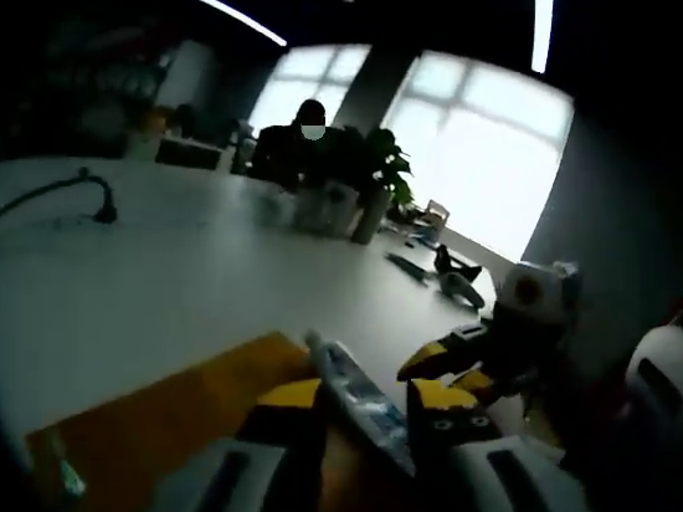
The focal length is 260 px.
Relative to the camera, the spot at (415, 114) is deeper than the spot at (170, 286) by 2.21 m.
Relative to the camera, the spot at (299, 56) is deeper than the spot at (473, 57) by 1.36 m.
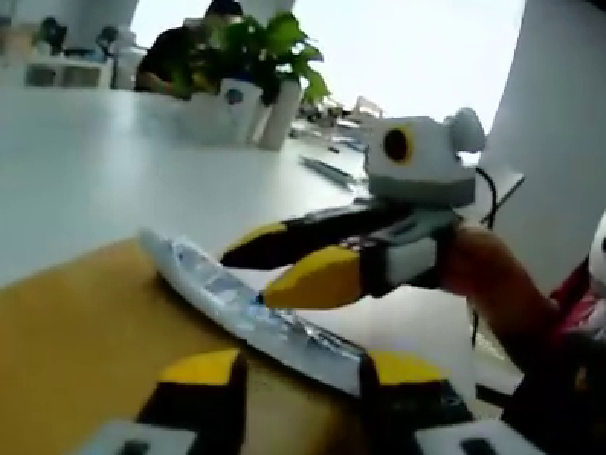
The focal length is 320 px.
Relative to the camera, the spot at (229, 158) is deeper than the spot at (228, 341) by 0.43 m.
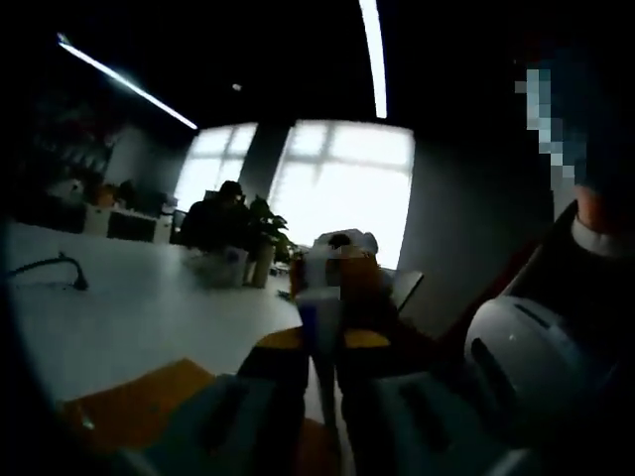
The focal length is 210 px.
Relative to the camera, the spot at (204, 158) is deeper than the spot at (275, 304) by 2.87 m.
